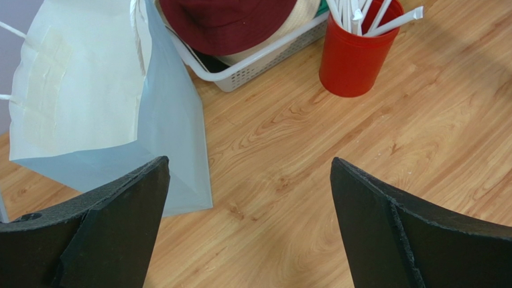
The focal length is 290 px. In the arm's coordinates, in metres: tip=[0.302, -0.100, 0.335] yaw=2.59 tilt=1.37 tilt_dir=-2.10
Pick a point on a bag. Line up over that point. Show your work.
Bag: pixel (104, 116)
Where the gripper would land: (277, 243)
Offset right in the picture ≈ -0.240 m
Offset up in the picture ≈ 0.159 m
Picture right, in the arm's axes = (cos(yaw), sin(yaw)) = (cos(2.59), sin(2.59)) = (-0.852, 0.524)
Picture up, in the arm's axes = (-sin(yaw), cos(yaw)) = (-0.524, -0.852)
Move = offset right · picture right + offset up · picture up = -0.240 · (-0.852, 0.524) + 0.159 · (-0.524, -0.852) = (0.121, -0.261) m
New position = tip + move = (0.302, -0.100) + (0.121, -0.261) = (0.423, -0.361) m
Length of the move = √(0.121² + (-0.261)²) = 0.288 m
Lined up before the move (within 0.02 m)? 0.288 ≥ 0.02, so no
